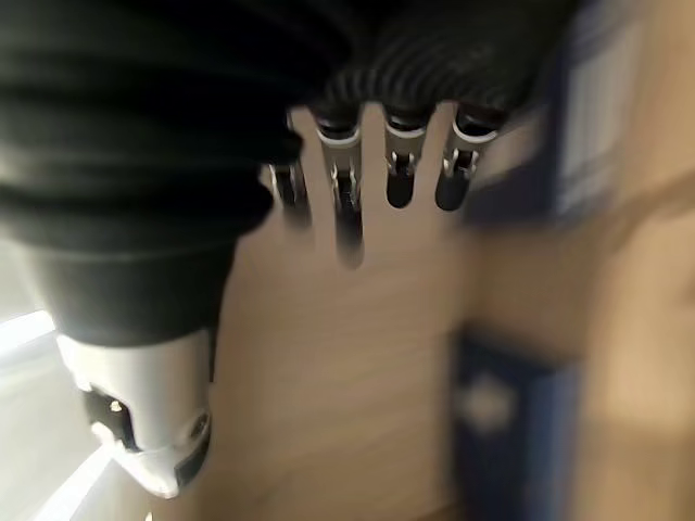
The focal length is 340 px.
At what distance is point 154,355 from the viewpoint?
0.067m

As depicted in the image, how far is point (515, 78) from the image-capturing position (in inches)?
3.14

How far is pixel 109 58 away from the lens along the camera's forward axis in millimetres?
41

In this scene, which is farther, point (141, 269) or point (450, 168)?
point (450, 168)

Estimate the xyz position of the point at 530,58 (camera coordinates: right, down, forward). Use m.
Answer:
(0.044, -0.048, 0.075)

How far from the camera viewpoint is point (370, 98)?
3.16 inches

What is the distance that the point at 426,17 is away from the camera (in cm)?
6.2

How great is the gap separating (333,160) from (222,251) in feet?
0.302

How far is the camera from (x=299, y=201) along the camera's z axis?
15.7 cm

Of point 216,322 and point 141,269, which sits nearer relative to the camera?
point 141,269

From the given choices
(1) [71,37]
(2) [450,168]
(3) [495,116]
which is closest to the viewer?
(1) [71,37]

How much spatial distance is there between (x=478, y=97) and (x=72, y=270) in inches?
3.80

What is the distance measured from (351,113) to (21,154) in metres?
0.078

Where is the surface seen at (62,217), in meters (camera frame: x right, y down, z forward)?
(-0.039, -0.009, 0.050)

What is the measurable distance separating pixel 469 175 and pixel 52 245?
0.155 meters

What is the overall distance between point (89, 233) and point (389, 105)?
78 millimetres

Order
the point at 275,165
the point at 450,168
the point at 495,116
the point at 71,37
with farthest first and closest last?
the point at 450,168, the point at 495,116, the point at 275,165, the point at 71,37

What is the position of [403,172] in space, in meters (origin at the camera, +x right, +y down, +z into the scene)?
(0.034, -0.049, 0.160)

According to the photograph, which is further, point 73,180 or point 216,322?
point 216,322

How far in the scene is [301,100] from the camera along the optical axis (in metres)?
0.061

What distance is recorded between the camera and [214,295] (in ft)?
0.232

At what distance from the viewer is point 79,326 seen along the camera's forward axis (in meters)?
0.062
